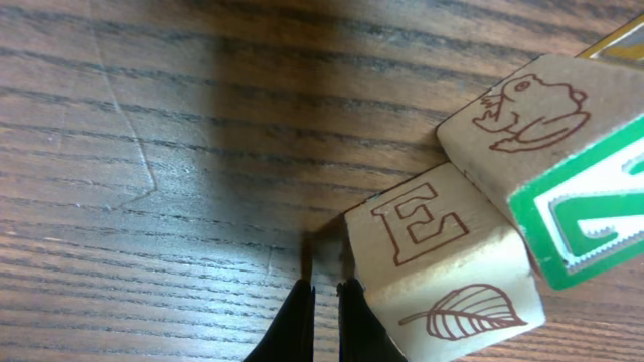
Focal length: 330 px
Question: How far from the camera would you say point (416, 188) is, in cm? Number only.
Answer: 8.1

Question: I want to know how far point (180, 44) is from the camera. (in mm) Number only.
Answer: 65

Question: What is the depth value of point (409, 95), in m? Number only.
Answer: 0.074

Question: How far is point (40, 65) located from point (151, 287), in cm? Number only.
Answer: 6.2

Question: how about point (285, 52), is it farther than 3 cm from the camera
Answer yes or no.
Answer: yes

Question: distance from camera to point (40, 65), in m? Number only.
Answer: 0.064

